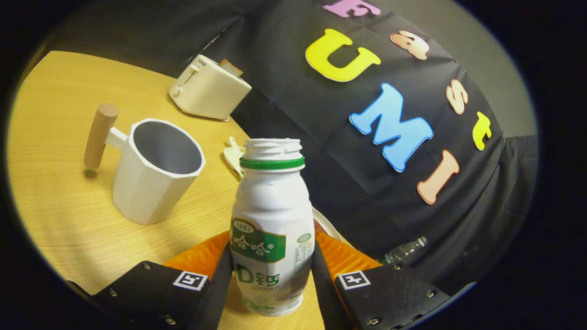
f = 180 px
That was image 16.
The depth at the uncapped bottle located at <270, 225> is 3.4 in.
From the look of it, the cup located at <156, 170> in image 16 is 3.1 in from the camera.
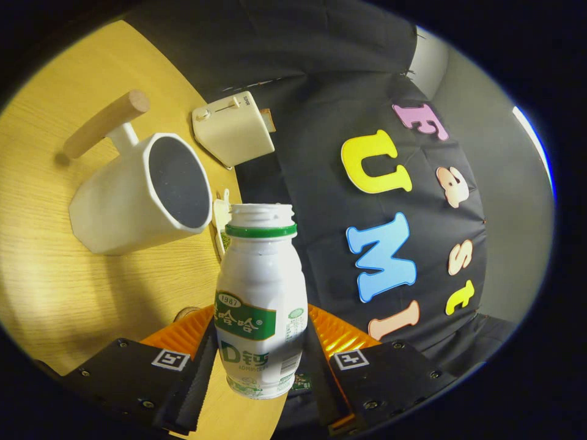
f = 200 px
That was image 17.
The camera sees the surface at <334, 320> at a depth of 4.4 in.
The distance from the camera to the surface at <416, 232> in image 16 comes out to 27.0 in.
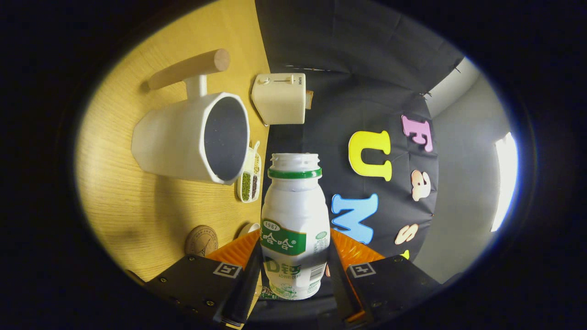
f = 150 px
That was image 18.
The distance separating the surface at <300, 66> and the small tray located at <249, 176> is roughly 35.3 in.
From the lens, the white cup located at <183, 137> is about 2.4 in away.
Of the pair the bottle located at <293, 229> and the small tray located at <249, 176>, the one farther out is the small tray.
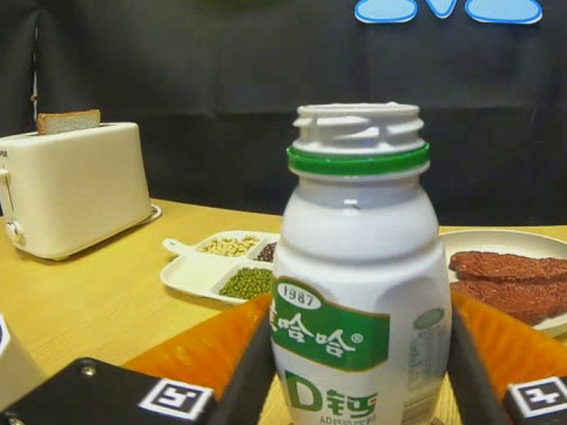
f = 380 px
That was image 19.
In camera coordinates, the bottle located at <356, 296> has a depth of 3.5 in.
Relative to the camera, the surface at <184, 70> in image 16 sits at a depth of 12.6 in.
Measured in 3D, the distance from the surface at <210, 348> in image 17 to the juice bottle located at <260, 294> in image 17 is 2.2 in.
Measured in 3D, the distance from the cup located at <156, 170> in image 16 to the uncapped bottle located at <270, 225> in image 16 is 2.8 in.
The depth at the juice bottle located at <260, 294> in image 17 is 3.3 in.
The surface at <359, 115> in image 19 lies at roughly 3.2 in from the camera.
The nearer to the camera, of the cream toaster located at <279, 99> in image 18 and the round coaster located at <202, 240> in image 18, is the round coaster.
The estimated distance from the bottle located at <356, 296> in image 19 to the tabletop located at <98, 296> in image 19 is 12.6 in.
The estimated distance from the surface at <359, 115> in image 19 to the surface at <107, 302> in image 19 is 12.8 in.
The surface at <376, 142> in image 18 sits 29.3 in from the camera.
